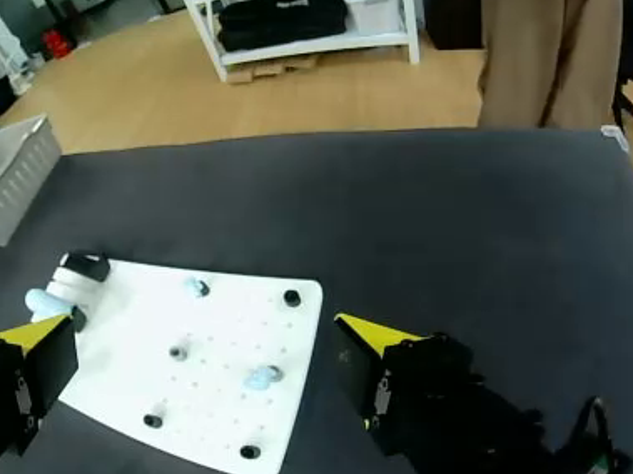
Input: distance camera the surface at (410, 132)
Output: ~37.1 centimetres
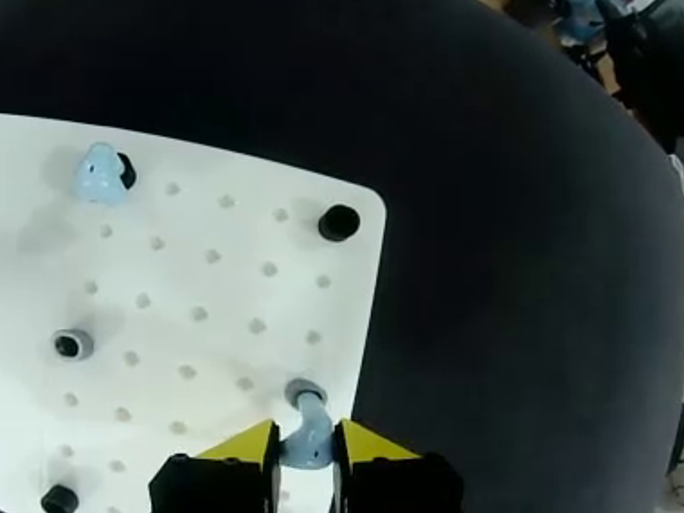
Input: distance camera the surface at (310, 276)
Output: ~13.6 centimetres
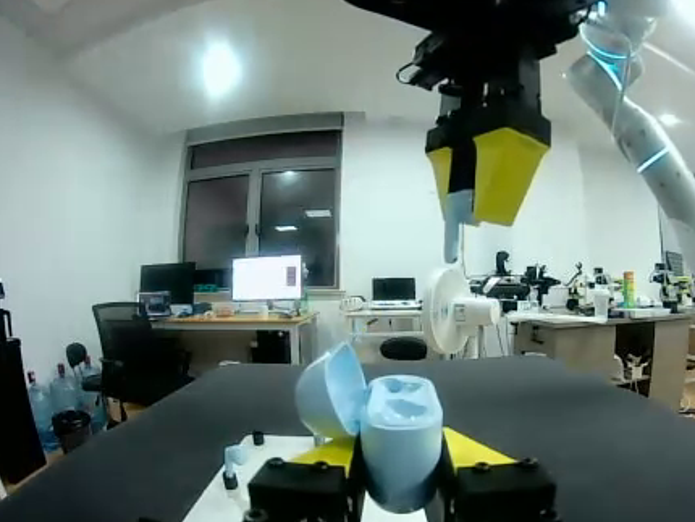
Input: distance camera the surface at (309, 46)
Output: ~203.1 centimetres
